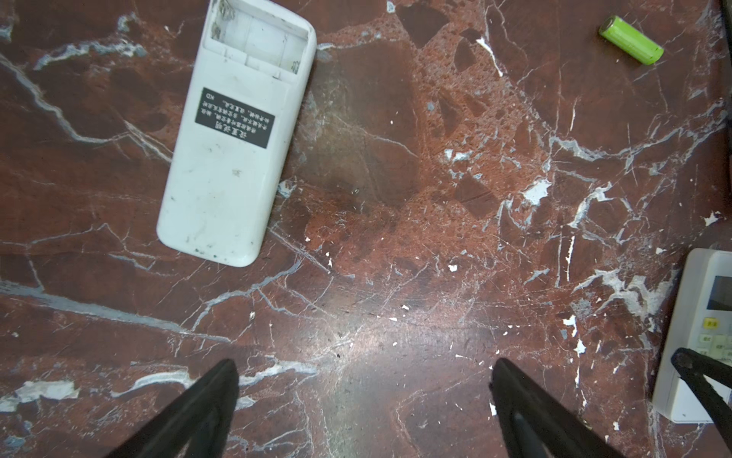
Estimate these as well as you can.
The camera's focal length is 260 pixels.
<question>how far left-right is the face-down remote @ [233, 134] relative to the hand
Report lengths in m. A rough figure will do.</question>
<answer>Left by 0.07m</answer>
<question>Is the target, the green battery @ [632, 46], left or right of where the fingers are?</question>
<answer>Right</answer>
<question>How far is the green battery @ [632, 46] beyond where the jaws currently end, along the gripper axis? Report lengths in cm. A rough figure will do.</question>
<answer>Roughly 14cm</answer>
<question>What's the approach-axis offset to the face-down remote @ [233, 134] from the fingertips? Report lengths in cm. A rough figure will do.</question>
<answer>Roughly 8cm</answer>
